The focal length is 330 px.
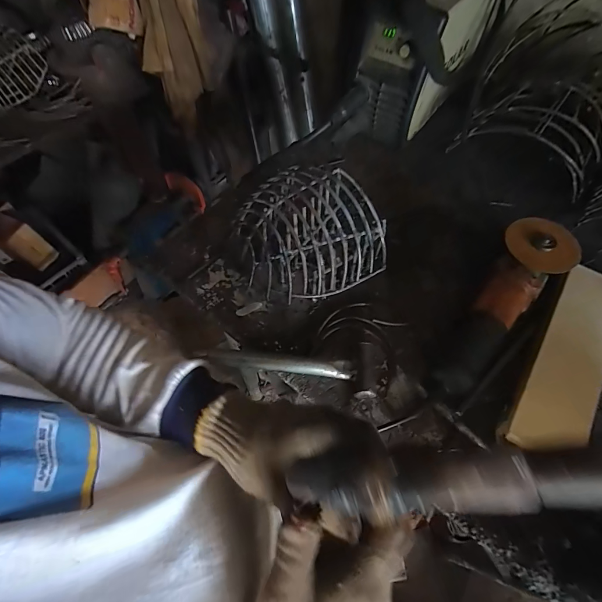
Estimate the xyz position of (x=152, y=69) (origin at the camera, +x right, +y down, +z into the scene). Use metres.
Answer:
(-0.405, -0.633, 0.902)

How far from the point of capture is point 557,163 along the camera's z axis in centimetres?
66.9

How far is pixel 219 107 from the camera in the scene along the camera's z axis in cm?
99.2

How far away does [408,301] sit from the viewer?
0.52 meters

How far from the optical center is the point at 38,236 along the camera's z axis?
1313 mm

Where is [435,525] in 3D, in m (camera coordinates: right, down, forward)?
(0.418, 0.700, 1.028)

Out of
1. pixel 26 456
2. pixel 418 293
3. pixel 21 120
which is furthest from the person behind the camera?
pixel 21 120

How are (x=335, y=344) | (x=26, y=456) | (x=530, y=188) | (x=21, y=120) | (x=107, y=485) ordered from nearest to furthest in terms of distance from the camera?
(x=26, y=456) < (x=107, y=485) < (x=335, y=344) < (x=530, y=188) < (x=21, y=120)

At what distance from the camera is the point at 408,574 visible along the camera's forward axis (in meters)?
1.00

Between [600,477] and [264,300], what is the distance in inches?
16.37

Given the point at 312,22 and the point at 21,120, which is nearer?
the point at 21,120

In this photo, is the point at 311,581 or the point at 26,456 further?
the point at 311,581

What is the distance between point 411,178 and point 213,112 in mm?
673

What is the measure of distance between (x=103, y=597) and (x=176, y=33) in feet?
3.42

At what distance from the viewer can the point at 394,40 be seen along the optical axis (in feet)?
1.84

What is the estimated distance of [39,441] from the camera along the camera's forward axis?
0.18 metres

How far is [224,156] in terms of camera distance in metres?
1.20

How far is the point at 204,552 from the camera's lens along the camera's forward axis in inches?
9.47

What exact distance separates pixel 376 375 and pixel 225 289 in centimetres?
26.2

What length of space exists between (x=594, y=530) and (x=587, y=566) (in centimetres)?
3.6

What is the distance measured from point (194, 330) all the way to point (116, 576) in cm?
32.1

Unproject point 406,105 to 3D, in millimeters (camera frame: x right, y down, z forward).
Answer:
(187, -348, 587)

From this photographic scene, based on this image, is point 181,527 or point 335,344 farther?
point 335,344
